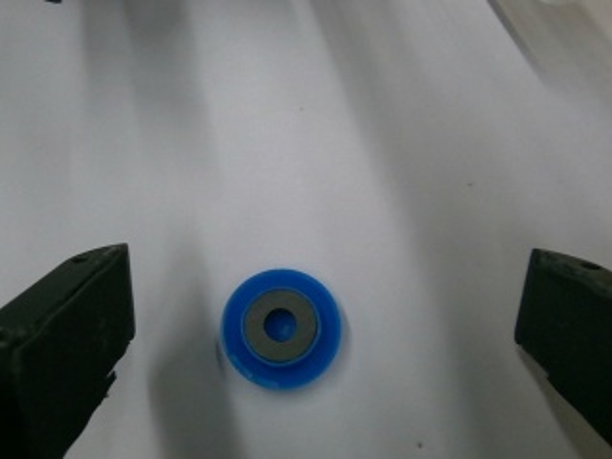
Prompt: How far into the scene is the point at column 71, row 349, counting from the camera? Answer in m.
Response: 0.062 m

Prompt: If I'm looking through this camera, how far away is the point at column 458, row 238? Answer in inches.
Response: 4.7 in

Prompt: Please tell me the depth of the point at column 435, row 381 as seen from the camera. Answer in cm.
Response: 10.3 cm

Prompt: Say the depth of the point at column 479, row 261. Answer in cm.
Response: 11.6 cm

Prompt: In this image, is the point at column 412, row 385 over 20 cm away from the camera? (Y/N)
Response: N

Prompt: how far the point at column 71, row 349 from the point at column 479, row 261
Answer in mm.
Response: 100 mm

